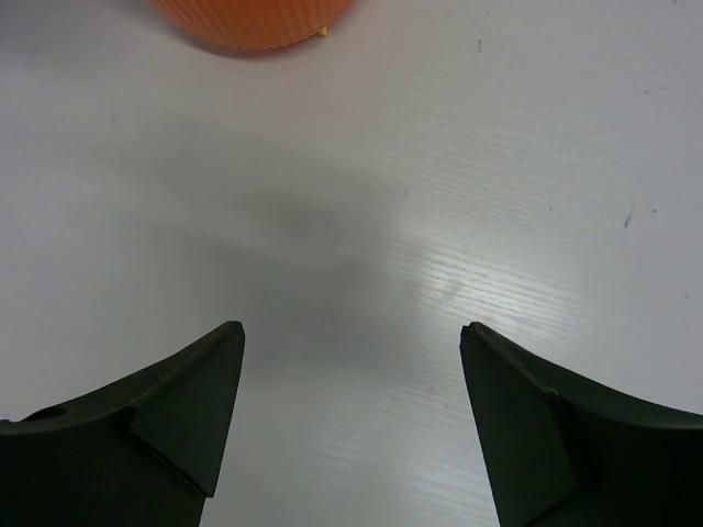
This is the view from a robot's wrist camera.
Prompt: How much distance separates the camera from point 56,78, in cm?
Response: Approx. 25.2 centimeters.

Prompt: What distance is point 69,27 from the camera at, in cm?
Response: Approx. 25.0 centimeters.

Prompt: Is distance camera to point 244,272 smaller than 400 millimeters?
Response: Yes.

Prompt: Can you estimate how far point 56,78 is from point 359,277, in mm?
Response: Approx. 214 millimeters.

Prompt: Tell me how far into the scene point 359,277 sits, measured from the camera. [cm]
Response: Approx. 25.6 centimeters.

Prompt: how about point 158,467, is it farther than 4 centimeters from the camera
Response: Yes.

